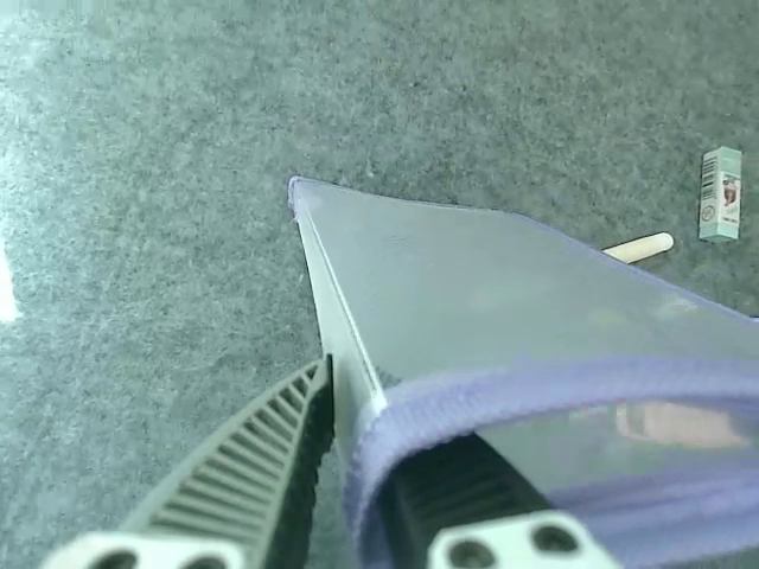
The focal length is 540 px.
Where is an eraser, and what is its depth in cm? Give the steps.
Position in the image: (720, 196)
Endpoints: (719, 238), (721, 146)
Apparent size = sqrt((721 - 719)**2 + (238 - 146)**2) = 92 px
True size ~ 5.1 cm
Distance = focal length * true size / apparent size = 540 * 5.1 / 92 = 29.9 cm
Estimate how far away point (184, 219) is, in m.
0.242
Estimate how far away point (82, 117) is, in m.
0.230
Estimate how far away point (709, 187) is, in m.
0.302
